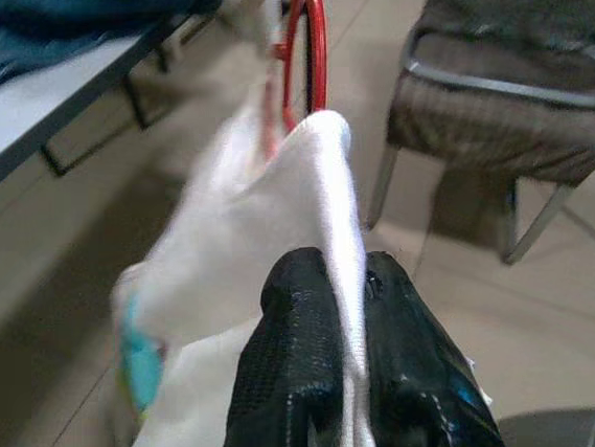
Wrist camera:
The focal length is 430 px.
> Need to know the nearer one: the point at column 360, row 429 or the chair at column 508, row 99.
the point at column 360, row 429
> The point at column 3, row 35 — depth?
around 0.343 metres
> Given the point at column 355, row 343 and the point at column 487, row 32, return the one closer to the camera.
the point at column 355, row 343
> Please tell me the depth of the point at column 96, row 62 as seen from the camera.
around 0.355 metres
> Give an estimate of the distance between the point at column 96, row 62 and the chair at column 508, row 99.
around 0.763 metres
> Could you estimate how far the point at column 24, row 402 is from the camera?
around 0.877 metres
